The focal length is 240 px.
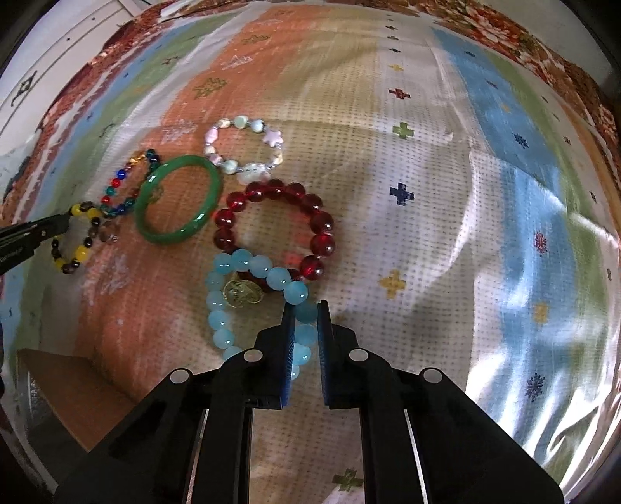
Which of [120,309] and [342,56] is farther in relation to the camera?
[342,56]

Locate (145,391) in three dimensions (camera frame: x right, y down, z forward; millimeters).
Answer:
(-107, 90, 109)

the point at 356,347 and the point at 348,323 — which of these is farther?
the point at 348,323

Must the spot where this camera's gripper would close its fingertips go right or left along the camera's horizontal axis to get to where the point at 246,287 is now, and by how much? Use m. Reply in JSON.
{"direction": "left", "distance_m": 0.035}

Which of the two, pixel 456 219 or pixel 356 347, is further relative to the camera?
pixel 456 219

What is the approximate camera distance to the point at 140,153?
16.7 centimetres

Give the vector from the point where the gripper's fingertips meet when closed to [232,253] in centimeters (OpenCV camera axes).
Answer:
(-4.5, -3.7, 0.2)

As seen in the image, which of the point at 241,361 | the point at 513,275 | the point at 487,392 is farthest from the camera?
the point at 513,275

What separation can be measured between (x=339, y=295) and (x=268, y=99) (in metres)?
0.17

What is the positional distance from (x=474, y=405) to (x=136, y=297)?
18.5 centimetres

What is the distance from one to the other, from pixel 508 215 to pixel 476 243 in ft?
0.15

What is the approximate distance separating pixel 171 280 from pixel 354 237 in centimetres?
11.5

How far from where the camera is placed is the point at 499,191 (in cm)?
13.3

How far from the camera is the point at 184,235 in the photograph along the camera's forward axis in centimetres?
13.9

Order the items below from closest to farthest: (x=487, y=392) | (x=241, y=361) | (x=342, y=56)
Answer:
(x=241, y=361) → (x=487, y=392) → (x=342, y=56)

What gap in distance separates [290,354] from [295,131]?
14.6 centimetres

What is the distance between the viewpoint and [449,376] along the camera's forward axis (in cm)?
10.2

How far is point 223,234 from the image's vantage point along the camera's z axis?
135 millimetres

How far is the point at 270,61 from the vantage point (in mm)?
198

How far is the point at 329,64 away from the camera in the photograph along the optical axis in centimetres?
18.7

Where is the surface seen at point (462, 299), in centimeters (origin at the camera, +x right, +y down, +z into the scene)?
(8.9, 2.6, 11.7)

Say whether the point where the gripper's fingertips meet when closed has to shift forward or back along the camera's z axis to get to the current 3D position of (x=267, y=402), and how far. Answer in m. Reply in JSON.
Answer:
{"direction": "back", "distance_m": 0.067}

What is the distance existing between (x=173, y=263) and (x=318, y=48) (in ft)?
0.90

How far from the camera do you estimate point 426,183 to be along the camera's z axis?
0.14 metres

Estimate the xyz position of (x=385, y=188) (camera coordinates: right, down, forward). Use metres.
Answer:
(0.047, -0.041, 0.139)

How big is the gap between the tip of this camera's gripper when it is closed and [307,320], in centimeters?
1.2

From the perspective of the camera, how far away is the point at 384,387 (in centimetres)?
6.1
